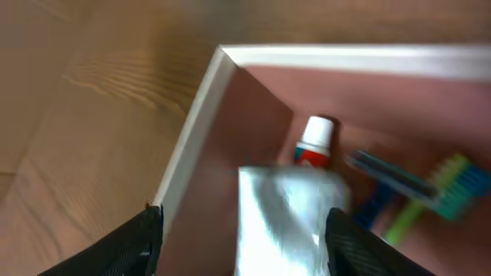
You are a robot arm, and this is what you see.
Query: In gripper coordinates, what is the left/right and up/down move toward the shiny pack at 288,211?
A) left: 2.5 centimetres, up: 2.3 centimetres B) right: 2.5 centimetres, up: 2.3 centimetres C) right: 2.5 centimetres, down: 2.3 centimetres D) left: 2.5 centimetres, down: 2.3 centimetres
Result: C) right: 2.5 centimetres, down: 2.3 centimetres
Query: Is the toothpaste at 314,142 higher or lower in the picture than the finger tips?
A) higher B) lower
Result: A) higher
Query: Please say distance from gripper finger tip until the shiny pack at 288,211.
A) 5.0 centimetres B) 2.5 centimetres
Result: A) 5.0 centimetres
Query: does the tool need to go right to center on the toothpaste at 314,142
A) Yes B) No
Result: A) Yes
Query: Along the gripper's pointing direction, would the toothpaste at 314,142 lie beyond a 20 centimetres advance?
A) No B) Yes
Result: A) No
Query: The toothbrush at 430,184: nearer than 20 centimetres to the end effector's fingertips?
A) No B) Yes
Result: B) Yes
